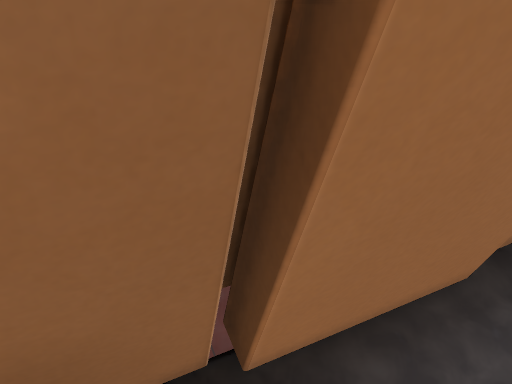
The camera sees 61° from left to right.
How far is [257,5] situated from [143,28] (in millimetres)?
41

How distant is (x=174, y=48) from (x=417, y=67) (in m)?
0.102

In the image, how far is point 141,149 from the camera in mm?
179

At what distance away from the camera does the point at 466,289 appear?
54.9cm

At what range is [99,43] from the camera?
0.137 m

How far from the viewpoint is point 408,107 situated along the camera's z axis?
203mm

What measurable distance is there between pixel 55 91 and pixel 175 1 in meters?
0.050

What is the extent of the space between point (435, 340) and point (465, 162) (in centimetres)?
29.8

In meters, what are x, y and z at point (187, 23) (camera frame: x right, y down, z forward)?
(-0.023, -0.057, 0.145)

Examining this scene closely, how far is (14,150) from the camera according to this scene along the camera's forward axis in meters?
0.154

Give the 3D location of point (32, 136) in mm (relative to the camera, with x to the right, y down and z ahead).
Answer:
(-79, -20, 152)

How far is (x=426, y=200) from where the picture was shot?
299 mm

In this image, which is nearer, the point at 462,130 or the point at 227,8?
the point at 227,8

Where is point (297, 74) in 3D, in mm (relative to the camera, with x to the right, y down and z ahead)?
(20, -58, 212)

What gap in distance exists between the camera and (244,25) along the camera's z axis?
155 mm

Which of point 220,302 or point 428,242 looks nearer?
point 428,242

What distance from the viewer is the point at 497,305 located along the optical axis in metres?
0.540

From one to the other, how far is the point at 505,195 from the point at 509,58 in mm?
193

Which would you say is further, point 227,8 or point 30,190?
point 30,190

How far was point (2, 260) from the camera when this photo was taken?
0.636ft

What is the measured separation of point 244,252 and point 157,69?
0.711ft

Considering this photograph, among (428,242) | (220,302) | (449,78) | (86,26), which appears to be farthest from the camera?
(220,302)

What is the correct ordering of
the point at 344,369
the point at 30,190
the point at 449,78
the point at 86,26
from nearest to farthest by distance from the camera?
the point at 86,26, the point at 30,190, the point at 449,78, the point at 344,369
